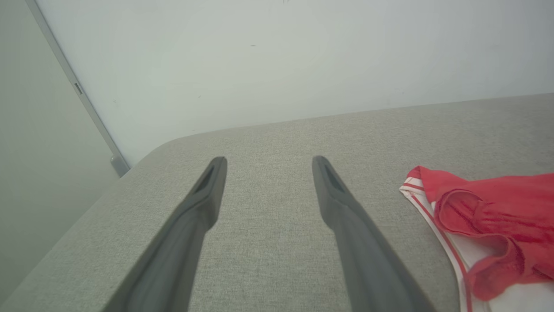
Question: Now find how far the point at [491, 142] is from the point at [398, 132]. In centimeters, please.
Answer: 12.3 cm

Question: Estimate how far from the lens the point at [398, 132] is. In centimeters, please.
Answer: 36.1 cm

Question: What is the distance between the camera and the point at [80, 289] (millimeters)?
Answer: 233 mm

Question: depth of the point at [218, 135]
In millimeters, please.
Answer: 515 mm

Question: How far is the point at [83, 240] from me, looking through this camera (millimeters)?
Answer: 301 mm

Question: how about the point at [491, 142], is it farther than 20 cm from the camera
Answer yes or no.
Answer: Yes

